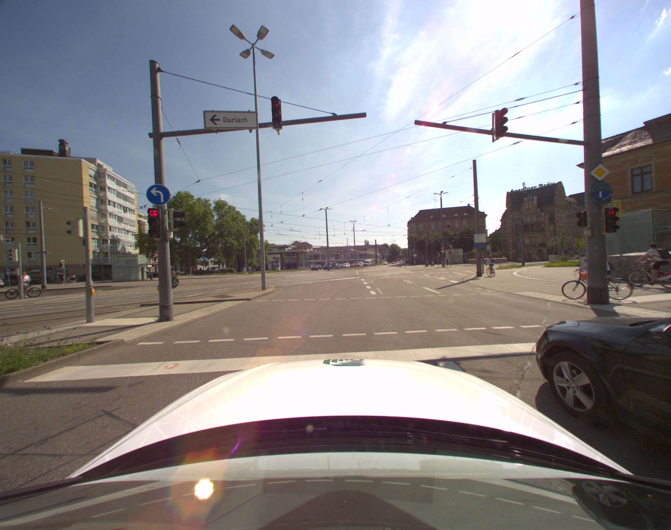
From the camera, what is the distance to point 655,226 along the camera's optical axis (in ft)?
56.5

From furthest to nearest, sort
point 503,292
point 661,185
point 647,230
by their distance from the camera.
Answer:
point 661,185, point 647,230, point 503,292

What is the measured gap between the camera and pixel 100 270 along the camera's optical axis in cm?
5140

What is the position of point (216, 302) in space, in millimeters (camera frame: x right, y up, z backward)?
(-5394, -1664, -10943)

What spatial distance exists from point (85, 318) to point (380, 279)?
18.0 m

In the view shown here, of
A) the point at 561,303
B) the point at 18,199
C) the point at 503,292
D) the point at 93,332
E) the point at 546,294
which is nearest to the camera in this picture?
the point at 93,332

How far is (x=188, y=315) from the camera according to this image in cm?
788

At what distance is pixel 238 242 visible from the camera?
66.6 metres

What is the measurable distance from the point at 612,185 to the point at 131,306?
132 ft

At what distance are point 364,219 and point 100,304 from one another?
83.5ft

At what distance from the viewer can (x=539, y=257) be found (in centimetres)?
7819

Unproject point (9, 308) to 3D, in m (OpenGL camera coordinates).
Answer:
(-15.66, -2.11, -11.88)

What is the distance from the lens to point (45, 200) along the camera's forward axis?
45.4 metres

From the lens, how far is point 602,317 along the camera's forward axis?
8.46ft

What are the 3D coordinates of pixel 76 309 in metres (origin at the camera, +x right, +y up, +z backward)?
(-10.99, -1.90, -10.47)

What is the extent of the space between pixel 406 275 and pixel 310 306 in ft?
61.2

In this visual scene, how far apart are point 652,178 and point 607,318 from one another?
3384 centimetres

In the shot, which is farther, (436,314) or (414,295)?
(414,295)

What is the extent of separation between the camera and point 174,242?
197 feet

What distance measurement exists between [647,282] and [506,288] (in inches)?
198

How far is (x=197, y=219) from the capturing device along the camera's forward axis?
188 feet

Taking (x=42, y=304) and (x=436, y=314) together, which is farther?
(x=42, y=304)

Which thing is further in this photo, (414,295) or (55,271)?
(55,271)
